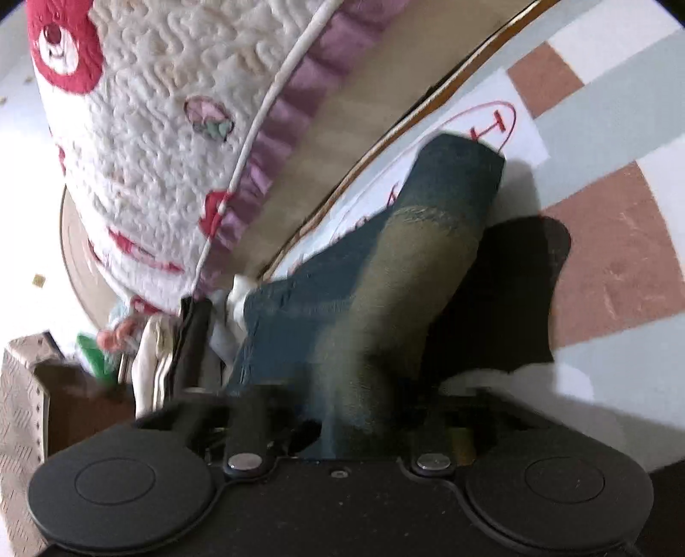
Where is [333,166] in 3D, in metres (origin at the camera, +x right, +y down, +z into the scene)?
(-0.009, -0.162, 0.377)

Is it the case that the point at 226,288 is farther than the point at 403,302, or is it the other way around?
the point at 226,288

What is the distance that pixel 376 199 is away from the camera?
298 millimetres

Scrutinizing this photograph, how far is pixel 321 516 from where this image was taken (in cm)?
4.4

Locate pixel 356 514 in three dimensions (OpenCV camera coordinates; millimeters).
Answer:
(3, 37, 45)

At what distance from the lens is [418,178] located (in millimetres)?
118

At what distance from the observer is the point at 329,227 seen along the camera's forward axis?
395 millimetres

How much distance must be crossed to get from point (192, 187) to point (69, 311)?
1076 mm

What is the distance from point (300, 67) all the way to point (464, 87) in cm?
14.8

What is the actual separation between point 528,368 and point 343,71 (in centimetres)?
27.8

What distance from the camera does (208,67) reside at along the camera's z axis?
0.239m

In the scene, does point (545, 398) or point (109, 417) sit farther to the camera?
point (109, 417)

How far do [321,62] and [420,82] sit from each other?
93 millimetres

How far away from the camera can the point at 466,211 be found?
0.107 meters

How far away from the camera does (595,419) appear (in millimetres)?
79

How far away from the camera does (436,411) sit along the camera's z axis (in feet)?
0.261

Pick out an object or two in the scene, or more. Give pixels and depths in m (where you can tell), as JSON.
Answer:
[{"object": "checked mat", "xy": [600, 256], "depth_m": 0.094}, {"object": "brown box", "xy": [64, 406]}, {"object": "jeans", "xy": [407, 266], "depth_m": 0.106}]

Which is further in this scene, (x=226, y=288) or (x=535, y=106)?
(x=226, y=288)
